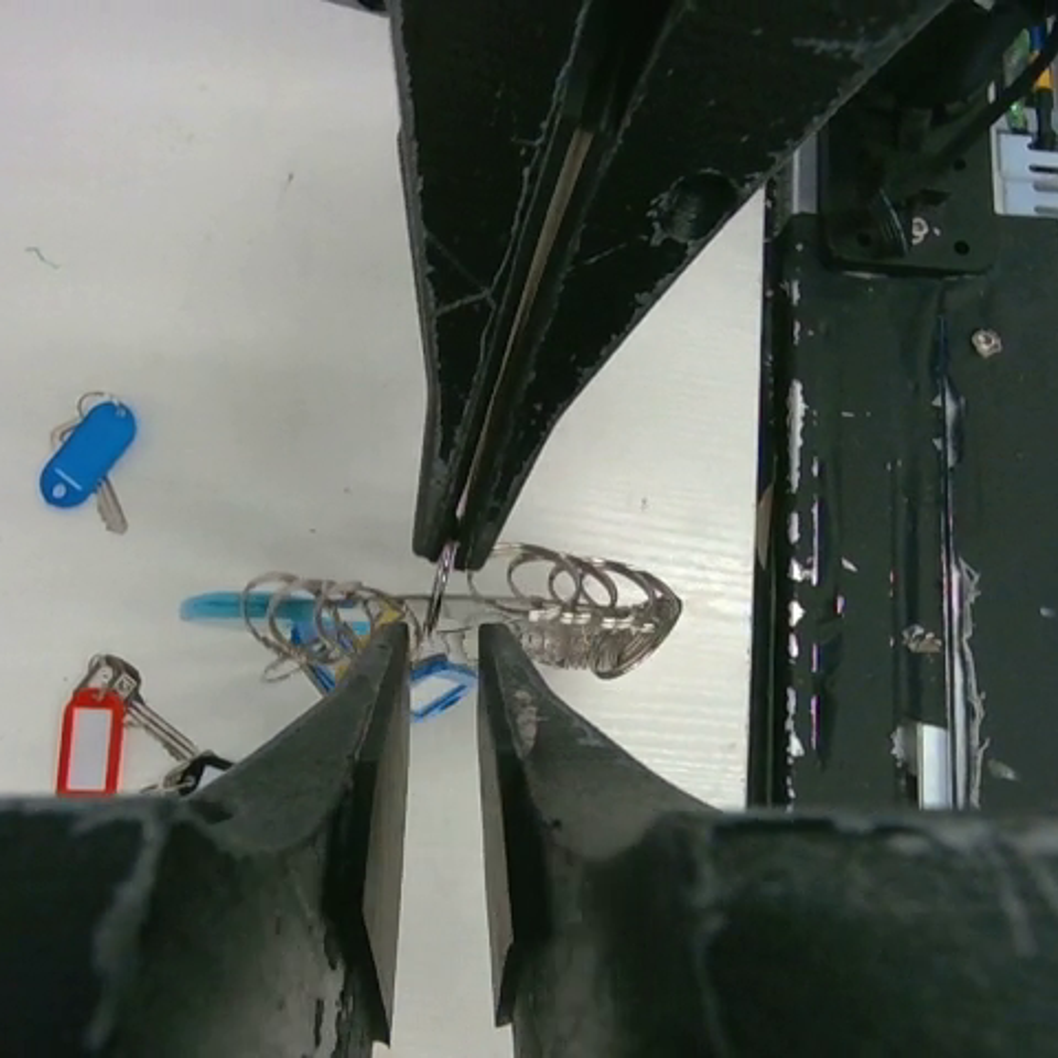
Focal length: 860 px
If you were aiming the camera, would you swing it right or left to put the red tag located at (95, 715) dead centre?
left
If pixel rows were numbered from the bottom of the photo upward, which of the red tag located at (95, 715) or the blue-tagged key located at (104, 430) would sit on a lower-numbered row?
the red tag
